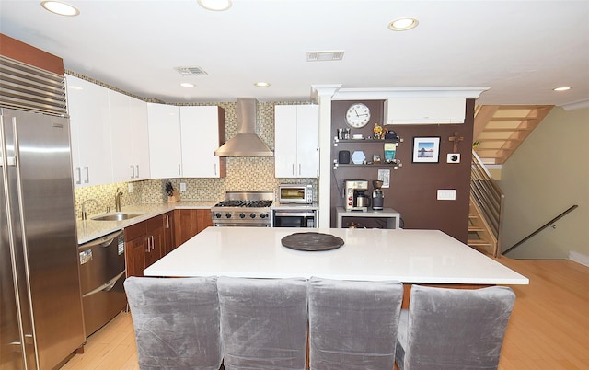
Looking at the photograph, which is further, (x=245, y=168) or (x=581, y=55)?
(x=245, y=168)

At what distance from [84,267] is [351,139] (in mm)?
3054

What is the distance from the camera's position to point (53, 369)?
2.04 meters

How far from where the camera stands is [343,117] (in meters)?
3.92

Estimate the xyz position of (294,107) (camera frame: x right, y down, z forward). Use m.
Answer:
(-0.01, -1.07, 4.01)

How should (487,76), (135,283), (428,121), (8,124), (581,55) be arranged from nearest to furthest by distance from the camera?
1. (135,283)
2. (8,124)
3. (581,55)
4. (487,76)
5. (428,121)

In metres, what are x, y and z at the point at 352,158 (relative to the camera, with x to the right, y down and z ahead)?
(0.78, -0.35, 3.91)

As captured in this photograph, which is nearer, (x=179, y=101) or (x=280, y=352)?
(x=280, y=352)

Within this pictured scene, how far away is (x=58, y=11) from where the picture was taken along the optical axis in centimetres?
170

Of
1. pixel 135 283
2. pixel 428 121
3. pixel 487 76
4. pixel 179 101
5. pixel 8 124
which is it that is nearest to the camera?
pixel 135 283

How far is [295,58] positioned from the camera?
2486mm

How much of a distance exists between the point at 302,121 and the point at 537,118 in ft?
14.6

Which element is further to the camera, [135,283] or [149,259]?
[149,259]

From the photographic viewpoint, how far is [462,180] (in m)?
3.96

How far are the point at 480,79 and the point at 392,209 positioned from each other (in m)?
1.77

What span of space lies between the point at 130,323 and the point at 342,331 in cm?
235

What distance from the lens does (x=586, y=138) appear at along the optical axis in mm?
4367

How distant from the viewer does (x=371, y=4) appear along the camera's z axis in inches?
64.6

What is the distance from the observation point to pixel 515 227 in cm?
585

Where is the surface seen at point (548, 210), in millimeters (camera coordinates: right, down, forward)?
(4419, 439, 5070)

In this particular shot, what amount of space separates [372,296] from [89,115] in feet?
9.41

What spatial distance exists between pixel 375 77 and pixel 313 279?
244cm

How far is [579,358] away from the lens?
227 centimetres
